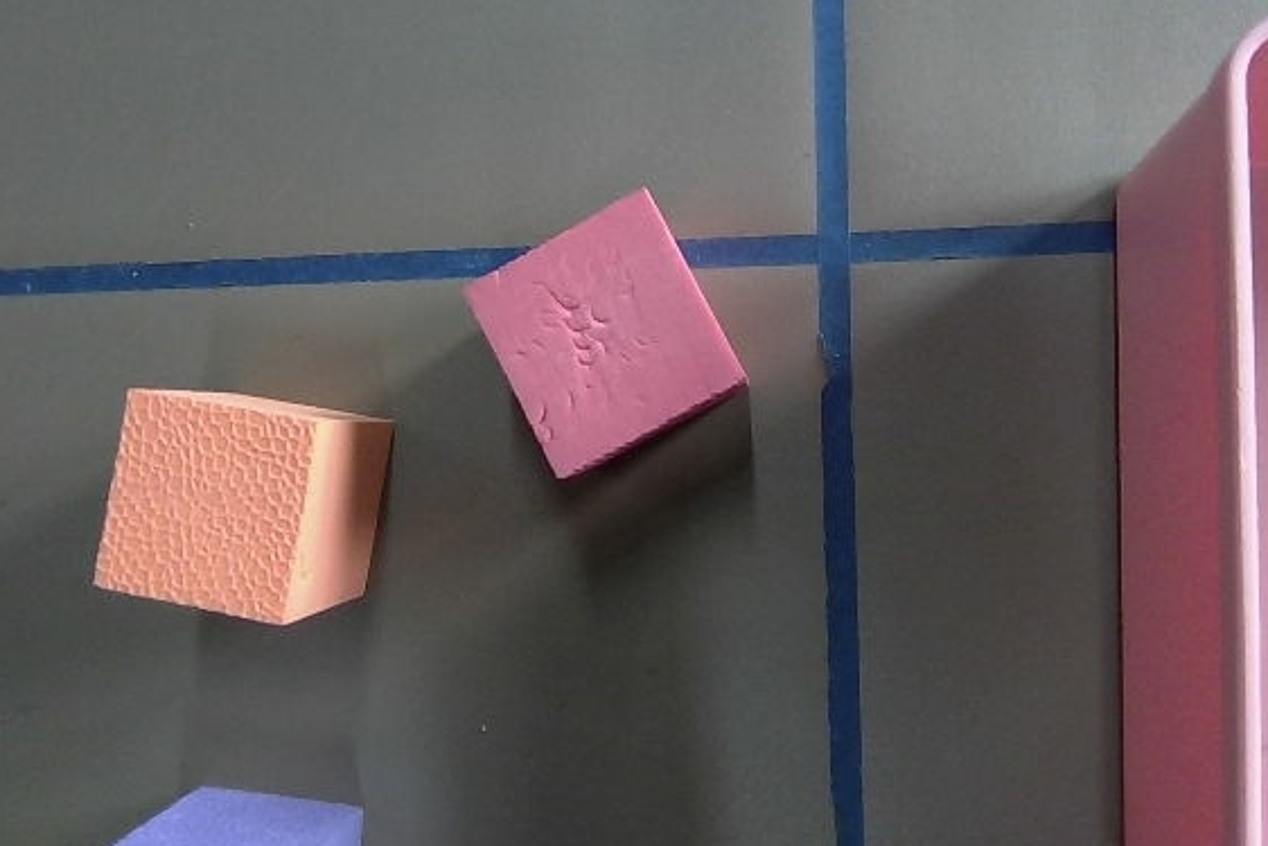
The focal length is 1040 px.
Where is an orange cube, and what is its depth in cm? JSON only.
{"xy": [244, 501], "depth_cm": 30.2}
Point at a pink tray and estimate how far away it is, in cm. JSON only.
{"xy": [1233, 213], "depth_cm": 23.1}
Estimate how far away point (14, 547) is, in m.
0.377
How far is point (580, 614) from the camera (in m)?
0.349
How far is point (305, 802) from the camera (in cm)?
35.7
